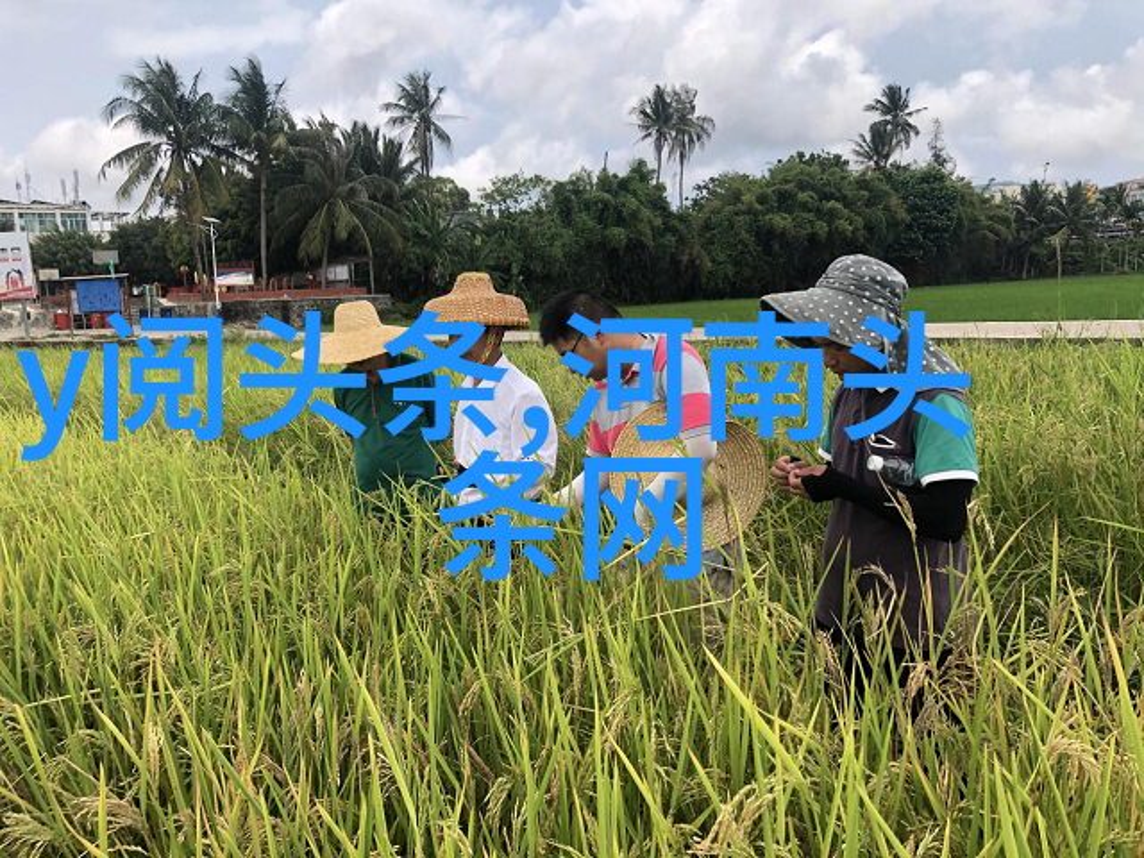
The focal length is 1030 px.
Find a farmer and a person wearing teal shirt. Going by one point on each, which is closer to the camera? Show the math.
Farmer: at (891, 499), depth ≈ 238.0 cm
Person wearing teal shirt: at (379, 410), depth ≈ 377.0 cm
Comparison: 238.0 < 377.0
Closer to the camera: farmer
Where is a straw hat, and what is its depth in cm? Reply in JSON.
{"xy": [719, 478], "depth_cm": 262.2}
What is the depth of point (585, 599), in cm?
246.8
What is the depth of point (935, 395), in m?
2.347
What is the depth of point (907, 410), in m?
2.415
